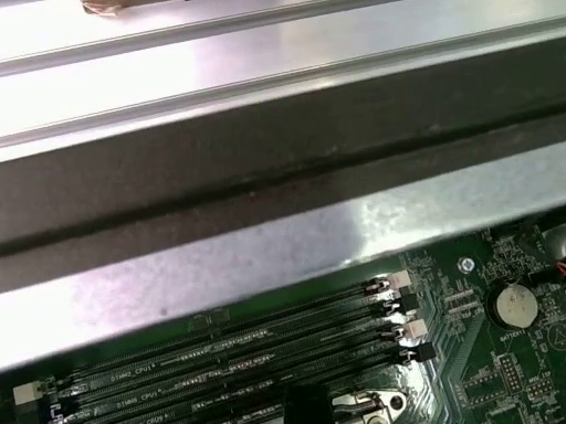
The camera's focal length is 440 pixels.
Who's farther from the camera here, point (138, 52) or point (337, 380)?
I think point (138, 52).
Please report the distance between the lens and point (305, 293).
About 19 centimetres from the camera.
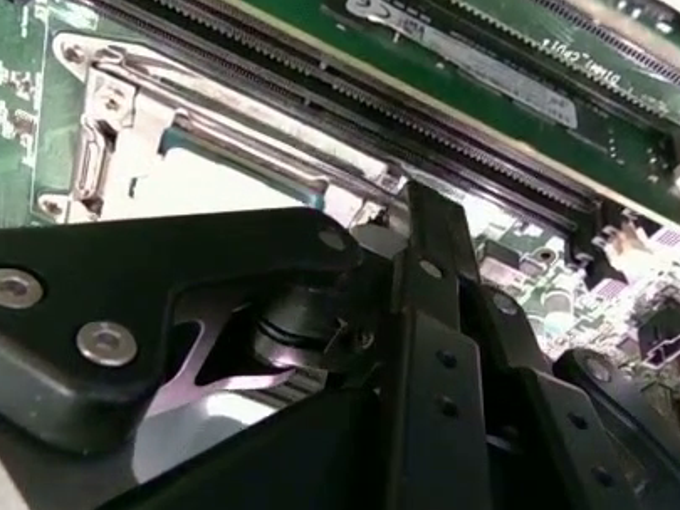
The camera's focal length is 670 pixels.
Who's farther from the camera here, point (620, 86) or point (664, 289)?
I think point (664, 289).
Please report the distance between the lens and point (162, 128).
About 16 centimetres from the camera.
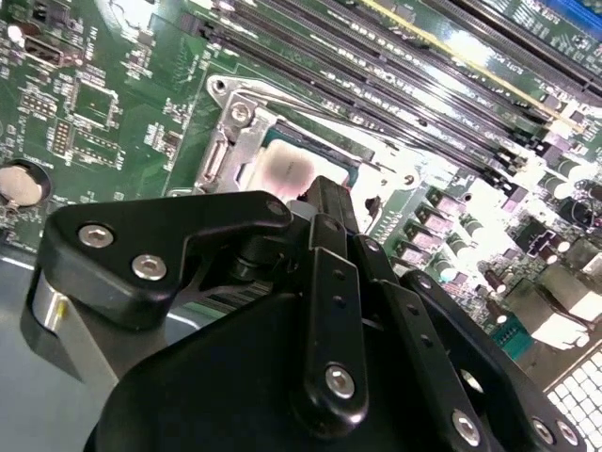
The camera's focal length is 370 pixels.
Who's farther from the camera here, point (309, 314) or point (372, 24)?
I think point (372, 24).
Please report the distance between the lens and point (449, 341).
About 11 centimetres from the camera.
